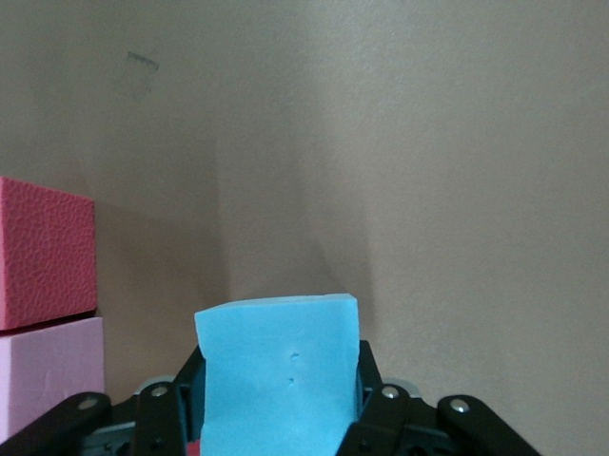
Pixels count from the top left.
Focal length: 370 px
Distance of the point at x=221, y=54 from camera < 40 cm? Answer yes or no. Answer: yes
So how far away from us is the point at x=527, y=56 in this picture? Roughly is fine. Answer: 20 cm
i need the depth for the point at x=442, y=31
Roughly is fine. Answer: 20 cm
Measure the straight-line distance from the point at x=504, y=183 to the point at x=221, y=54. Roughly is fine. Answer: 17 cm
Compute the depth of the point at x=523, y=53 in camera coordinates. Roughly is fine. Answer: 20 cm
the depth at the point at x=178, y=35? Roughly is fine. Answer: 21 cm
